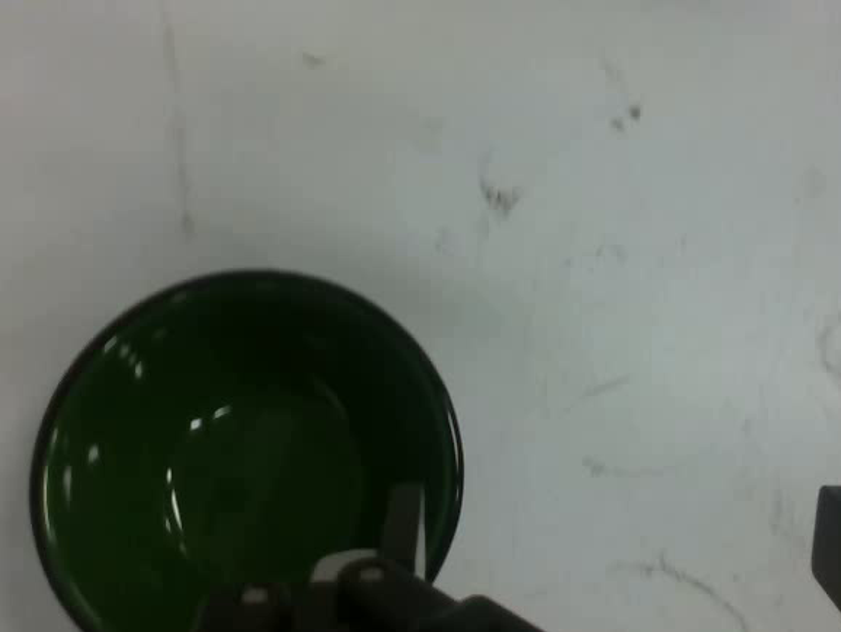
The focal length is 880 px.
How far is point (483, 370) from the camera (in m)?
0.401
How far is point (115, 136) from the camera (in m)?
0.411
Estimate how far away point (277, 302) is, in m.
0.351
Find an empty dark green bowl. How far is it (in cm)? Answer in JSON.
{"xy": [239, 466], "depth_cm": 37.3}
